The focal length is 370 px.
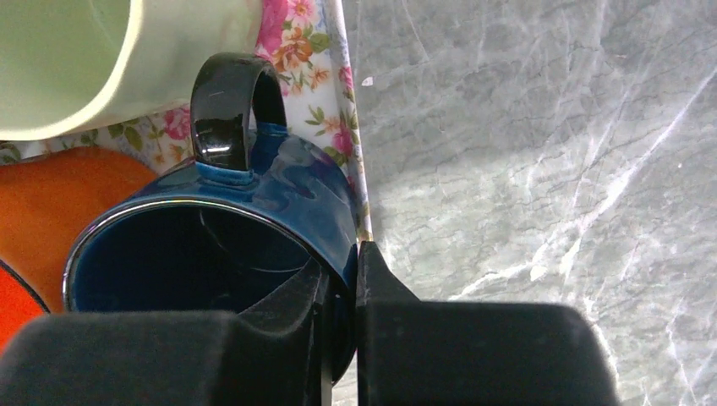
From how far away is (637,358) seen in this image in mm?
213

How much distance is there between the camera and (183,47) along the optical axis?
0.333ft

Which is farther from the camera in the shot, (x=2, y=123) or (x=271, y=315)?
(x=2, y=123)

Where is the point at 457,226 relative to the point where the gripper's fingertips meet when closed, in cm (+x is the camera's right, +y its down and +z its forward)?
(5.4, -0.6, 4.3)

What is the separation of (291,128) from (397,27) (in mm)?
67

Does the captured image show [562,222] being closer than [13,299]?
No

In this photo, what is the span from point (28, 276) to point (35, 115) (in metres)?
0.05

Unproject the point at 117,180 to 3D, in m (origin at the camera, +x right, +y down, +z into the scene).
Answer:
(-0.115, -0.010, 0.168)

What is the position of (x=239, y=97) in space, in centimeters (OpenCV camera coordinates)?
(-3.2, -2.7, 9.5)

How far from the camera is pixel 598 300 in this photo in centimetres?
20.1

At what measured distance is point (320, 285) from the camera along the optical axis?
0.10m

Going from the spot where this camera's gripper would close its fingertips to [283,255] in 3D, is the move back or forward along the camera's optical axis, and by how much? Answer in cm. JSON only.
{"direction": "forward", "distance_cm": 2.3}

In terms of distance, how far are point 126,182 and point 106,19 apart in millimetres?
74

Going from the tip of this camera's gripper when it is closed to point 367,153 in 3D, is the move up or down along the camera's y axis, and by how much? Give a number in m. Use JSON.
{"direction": "up", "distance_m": 0.042}

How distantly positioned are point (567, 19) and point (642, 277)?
0.14 m

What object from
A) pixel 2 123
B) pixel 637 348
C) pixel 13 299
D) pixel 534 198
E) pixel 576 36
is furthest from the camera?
pixel 637 348

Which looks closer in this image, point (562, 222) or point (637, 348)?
point (562, 222)

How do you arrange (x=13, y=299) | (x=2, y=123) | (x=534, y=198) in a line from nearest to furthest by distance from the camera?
(x=2, y=123)
(x=13, y=299)
(x=534, y=198)

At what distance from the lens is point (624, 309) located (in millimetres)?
201

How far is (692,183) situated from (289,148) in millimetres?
187

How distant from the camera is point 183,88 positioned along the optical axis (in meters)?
0.12

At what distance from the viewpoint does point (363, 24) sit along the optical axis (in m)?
0.16

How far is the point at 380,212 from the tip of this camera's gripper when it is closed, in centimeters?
4.8

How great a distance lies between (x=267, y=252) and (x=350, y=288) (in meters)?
0.09

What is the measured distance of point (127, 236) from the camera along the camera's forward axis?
120mm

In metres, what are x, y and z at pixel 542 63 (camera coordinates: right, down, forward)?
(0.077, -0.060, 0.159)

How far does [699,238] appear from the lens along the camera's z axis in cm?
18.2
